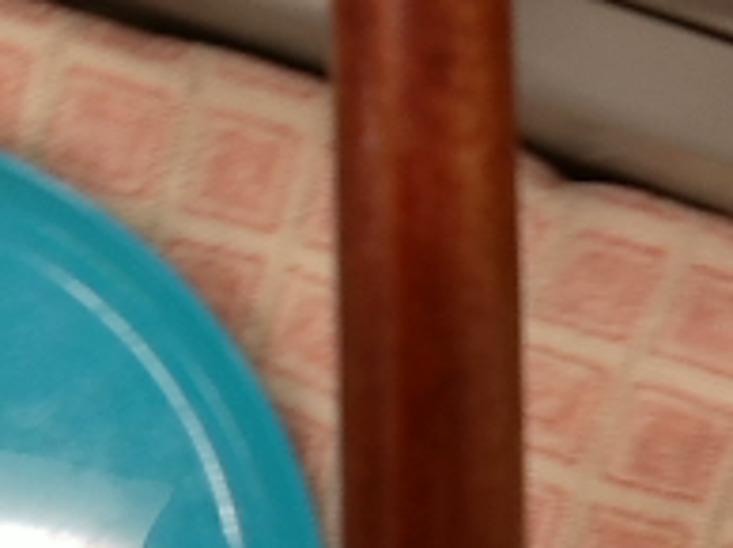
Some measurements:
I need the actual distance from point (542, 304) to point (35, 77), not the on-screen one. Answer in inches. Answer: 3.5 inches.
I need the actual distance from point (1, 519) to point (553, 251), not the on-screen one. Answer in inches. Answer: 4.0 inches.
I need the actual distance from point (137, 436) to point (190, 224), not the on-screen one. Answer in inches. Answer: 1.4 inches.
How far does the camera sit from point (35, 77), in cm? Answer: 18.5 centimeters.
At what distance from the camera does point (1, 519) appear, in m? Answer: 0.191 meters.
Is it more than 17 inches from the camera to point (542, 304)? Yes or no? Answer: No.
